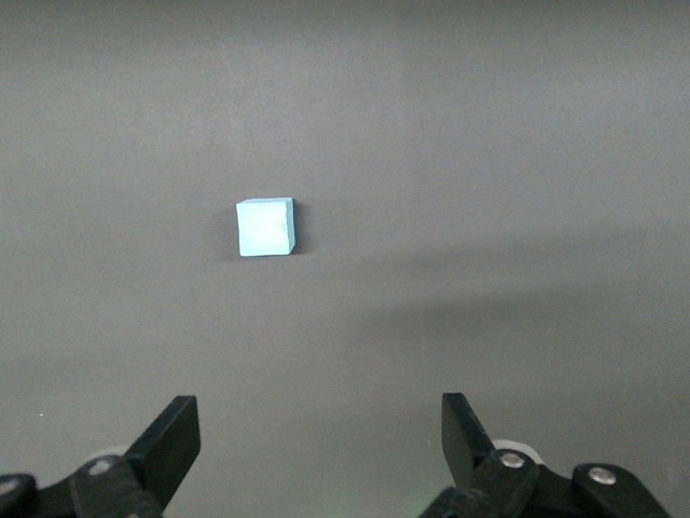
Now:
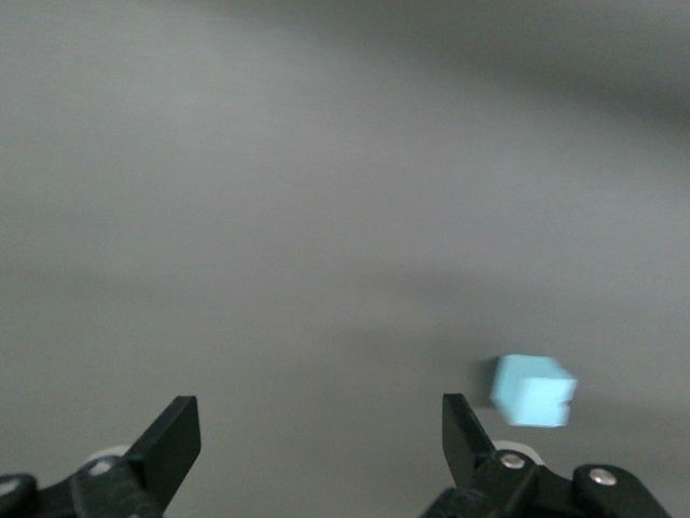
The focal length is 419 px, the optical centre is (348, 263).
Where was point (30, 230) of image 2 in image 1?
[325, 254]
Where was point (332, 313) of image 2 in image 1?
[598, 251]
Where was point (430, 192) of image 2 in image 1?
[670, 113]
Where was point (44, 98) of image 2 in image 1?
[320, 138]
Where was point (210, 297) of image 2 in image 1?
[487, 268]
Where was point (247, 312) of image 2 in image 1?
[522, 272]
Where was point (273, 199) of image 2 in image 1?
[527, 163]
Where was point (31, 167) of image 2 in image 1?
[318, 200]
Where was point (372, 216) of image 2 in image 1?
[619, 152]
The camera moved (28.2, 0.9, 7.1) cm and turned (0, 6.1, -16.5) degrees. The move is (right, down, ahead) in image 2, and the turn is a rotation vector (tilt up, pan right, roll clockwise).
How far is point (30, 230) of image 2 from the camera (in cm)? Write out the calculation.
Match in image 1: (325, 254)
Lens distortion: small
Corrected for the turn = (325, 254) rotated by (0, -6.1, 16.5) degrees = (284, 241)
Disparity in x = 284 − 30 = 254 px
Pixels from centre = 284 − 348 = -64 px
Depth = (focal length × move right − pixels from centre × move ahead) ÷ disparity = (419 × 28.2 − (-64) × 7.1) ÷ 254 = (11815.8 − (-454.4)) ÷ 254 = 12270.2 ÷ 254 = 48.3 cm
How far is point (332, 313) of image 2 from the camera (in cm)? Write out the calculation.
Match in image 1: (598, 251)
Lens distortion: small
Corrected for the turn = (598, 251) rotated by (0, -6.1, 16.5) degrees = (535, 313)
Disparity in x = 535 − 332 = 203 px
Pixels from centre = 535 − 348 = 187 px
Depth = (focal length × move right − pixels from centre × move ahead) ÷ disparity = (419 × 28.2 − 187 × 7.1) ÷ 203 = (11815.8 − 1327.7) ÷ 203 = 10488.1 ÷ 203 = 51.7 cm
